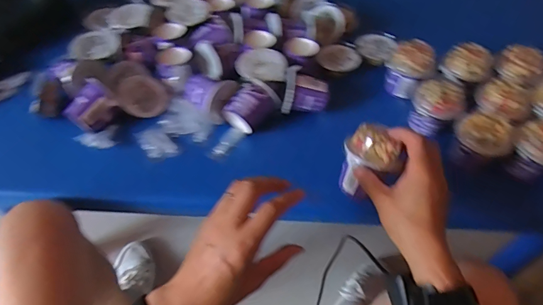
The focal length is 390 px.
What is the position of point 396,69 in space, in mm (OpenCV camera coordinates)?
(191, -126, 596)

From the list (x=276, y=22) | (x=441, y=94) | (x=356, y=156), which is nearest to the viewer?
(x=356, y=156)

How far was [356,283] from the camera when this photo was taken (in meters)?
0.854

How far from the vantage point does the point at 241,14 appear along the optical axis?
694 mm

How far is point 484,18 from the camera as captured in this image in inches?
37.47

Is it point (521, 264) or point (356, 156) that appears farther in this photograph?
point (521, 264)

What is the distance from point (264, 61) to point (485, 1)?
0.665 m

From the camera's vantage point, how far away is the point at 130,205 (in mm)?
545

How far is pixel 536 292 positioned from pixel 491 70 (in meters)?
0.454

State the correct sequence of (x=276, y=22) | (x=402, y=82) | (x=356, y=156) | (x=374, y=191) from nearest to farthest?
1. (x=374, y=191)
2. (x=356, y=156)
3. (x=402, y=82)
4. (x=276, y=22)

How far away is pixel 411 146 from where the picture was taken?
41.6 cm

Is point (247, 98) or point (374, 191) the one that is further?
point (247, 98)

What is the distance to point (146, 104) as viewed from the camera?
0.592 m

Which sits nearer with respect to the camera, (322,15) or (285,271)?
(322,15)

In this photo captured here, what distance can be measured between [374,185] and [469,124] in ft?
0.644

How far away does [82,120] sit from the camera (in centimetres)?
55.7

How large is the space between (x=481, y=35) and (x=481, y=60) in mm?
474

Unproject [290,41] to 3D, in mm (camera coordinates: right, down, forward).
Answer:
(30, -181, 634)

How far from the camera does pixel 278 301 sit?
91.0 centimetres

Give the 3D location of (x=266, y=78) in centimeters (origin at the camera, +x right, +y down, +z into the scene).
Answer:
(-0.8, -11.0, 57.7)

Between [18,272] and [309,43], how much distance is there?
1.655 feet

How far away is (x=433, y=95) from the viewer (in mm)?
534

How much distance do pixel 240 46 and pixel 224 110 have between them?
0.130 metres
